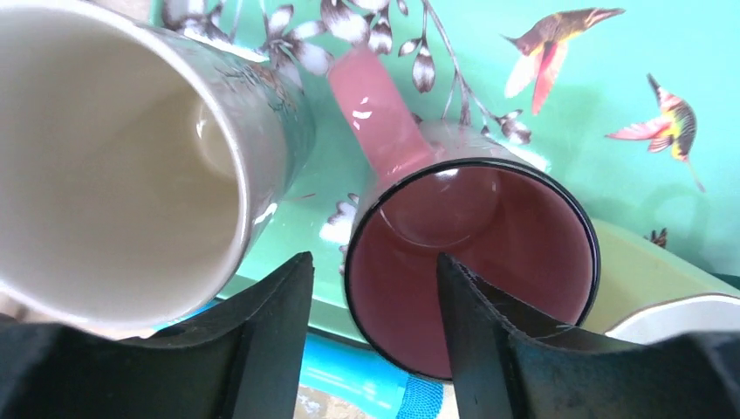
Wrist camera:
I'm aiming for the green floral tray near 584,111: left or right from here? right
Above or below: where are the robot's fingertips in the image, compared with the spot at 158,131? below
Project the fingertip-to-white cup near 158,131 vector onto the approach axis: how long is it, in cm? 8.0
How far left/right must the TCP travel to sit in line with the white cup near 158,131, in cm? left 10.9
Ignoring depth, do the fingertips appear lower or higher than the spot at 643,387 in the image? higher
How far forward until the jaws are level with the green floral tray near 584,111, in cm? 11.3
